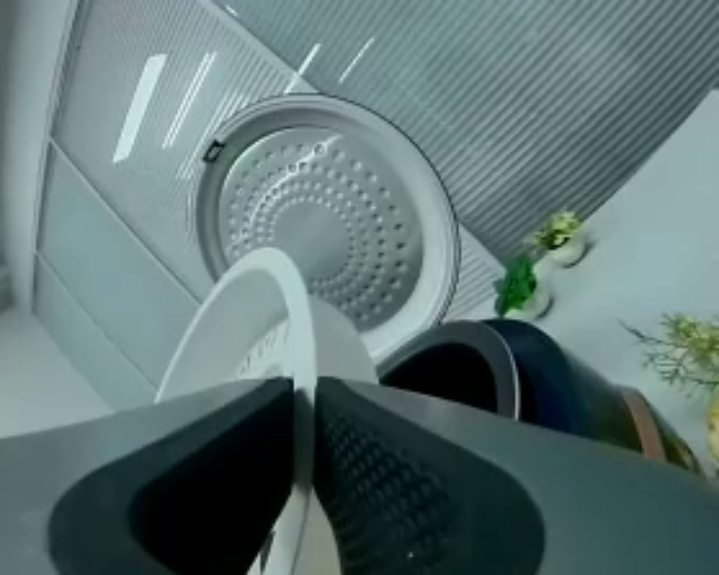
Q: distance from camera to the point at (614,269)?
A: The point at (614,269) sits about 536 millimetres away.
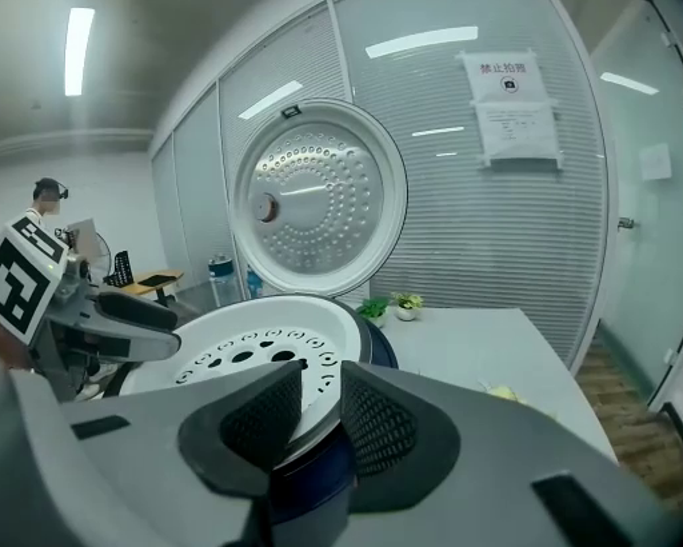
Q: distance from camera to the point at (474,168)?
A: The point at (474,168) sits about 679 millimetres away.
